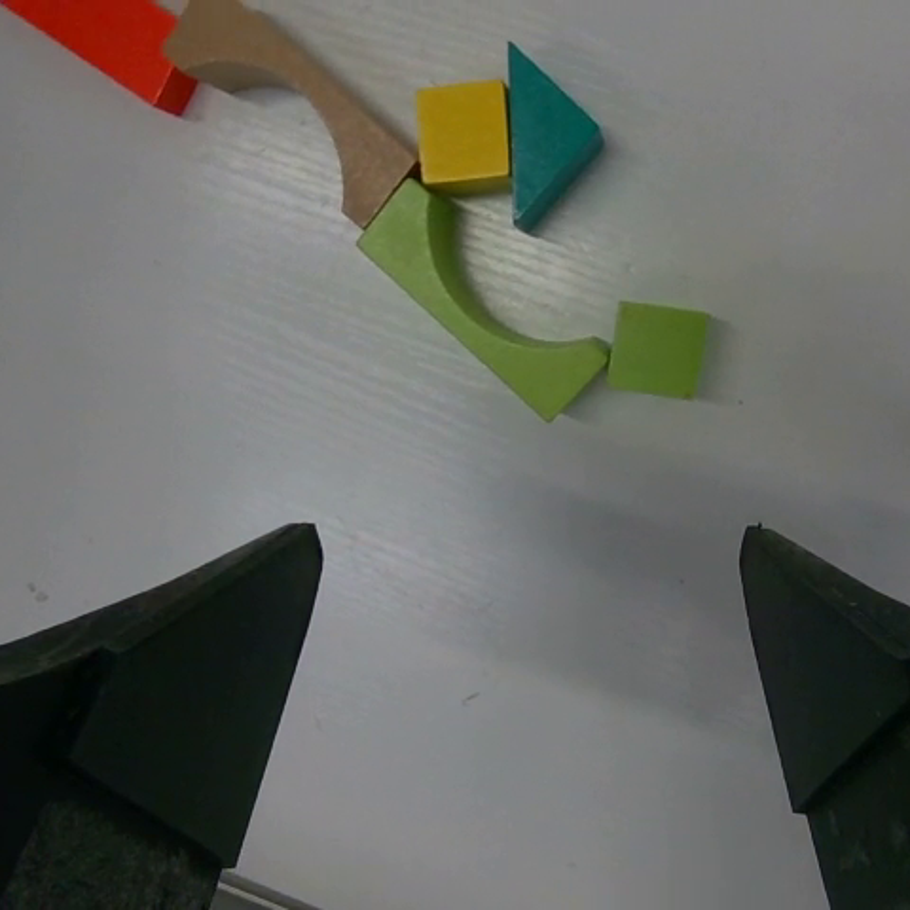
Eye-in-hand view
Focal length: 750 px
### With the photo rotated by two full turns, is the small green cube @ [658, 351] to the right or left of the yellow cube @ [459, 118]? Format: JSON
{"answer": "right"}

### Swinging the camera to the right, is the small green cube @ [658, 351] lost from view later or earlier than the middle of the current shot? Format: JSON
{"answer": "later"}

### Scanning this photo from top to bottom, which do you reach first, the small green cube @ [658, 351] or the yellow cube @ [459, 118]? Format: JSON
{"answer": "the yellow cube"}

